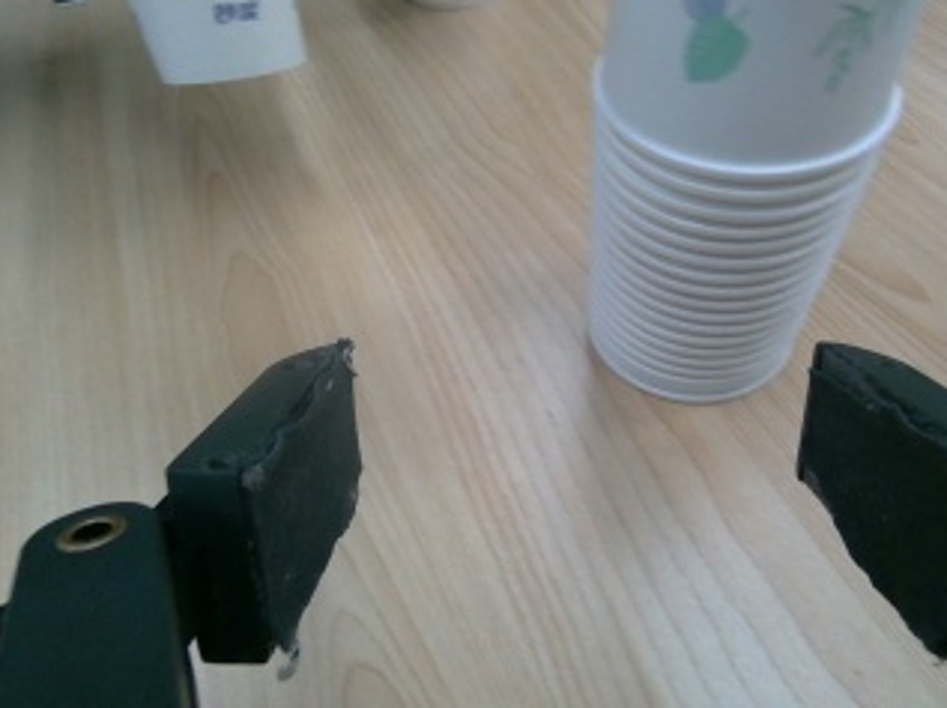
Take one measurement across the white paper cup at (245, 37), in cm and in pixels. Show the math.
Physical span ≈ 5.4 cm
Edge pixels: (144, 37), (303, 37)
Span in the image = 303 - 144 = 159 px
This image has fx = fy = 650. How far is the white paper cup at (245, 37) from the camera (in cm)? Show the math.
Distance = focal length * physical span / span in the image = 650 * 5.4 / 159 = 22.1 cm
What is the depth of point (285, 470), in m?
0.07
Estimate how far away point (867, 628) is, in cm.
17.1
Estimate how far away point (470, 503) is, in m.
0.20
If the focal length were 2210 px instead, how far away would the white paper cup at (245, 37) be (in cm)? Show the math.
Distance = focal length * physical span / span in the image = 2210 * 5.4 / 159 = 75.1 cm
